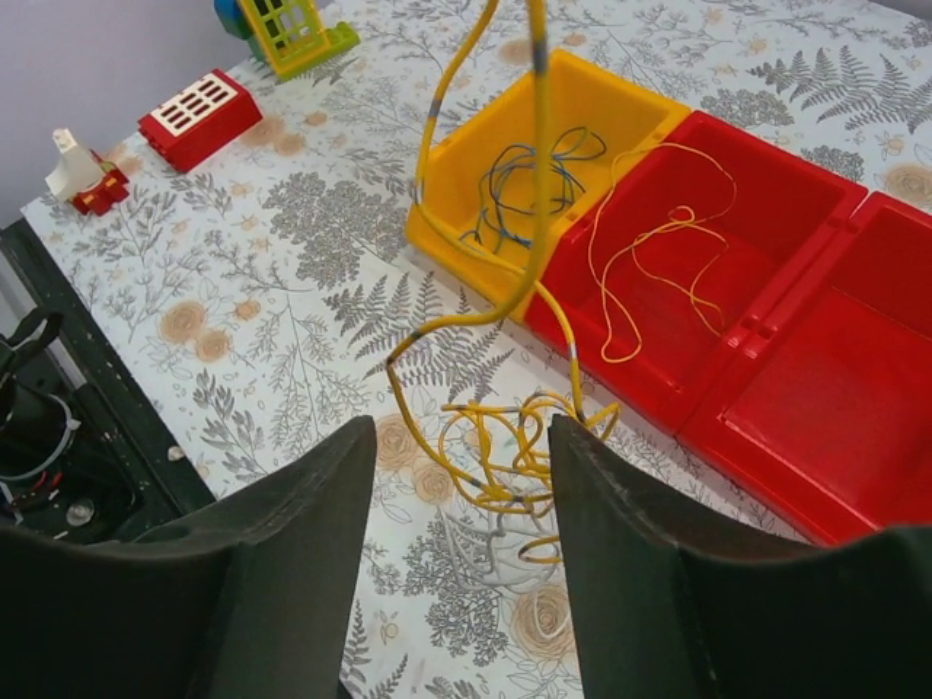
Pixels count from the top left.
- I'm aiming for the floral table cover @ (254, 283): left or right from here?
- left
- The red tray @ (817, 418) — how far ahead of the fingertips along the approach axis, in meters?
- 0.116 m
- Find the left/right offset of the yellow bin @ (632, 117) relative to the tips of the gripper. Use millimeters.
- 121 mm right
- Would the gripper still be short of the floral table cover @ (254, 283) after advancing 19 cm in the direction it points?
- yes
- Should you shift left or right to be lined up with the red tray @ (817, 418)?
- right
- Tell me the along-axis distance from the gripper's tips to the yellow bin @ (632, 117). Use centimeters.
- 31.8 cm
